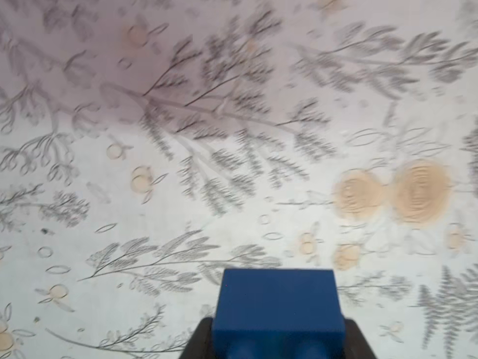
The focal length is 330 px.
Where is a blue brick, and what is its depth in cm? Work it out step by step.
Position in the image: (279, 329)
Opposite edges: (213, 345), (342, 347)
Span in the image = sqrt((342 - 213)**2 + (347 - 345)**2) = 129 px
True span ~ 3.1 cm
Depth = focal length * true span / span in the image = 330 * 3.1 / 129 = 7.9 cm
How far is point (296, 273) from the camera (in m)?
0.094
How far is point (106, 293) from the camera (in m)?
0.175
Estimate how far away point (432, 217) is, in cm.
19.9
